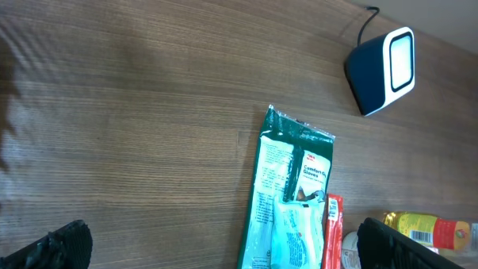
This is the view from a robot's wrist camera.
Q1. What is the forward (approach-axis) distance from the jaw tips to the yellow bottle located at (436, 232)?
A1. Roughly 0.208 m

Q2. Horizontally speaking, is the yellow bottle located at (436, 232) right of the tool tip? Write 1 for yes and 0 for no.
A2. 1

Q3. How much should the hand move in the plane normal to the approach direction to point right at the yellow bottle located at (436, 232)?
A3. 0.311 m right, then 0.210 m down

